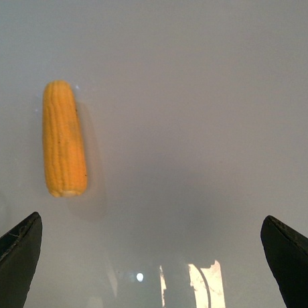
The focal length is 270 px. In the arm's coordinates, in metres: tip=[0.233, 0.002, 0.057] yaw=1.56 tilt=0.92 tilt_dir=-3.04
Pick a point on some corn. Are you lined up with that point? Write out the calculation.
Corn: pixel (63, 138)
Spot straight below the gripper: (162, 257)
Offset right in the image ≈ -0.112 m
Offset up in the image ≈ 0.130 m
Image right, in the arm's axes = (cos(yaw), sin(yaw)) = (cos(1.56), sin(1.56)) = (0.011, 1.000)
Image up, in the arm's axes = (-sin(yaw), cos(yaw)) = (-1.000, 0.011)
Move = offset right · image right + offset up · image up = -0.112 · (0.011, 1.000) + 0.130 · (-1.000, 0.011) = (-0.131, -0.111) m
Target = tip + move = (0.233, 0.002) + (-0.131, -0.111) = (0.102, -0.109) m
Length of the move = √((-0.131)² + (-0.111)²) = 0.172 m
Lined up (within 0.02 m)? 0.172 ≥ 0.02, so no
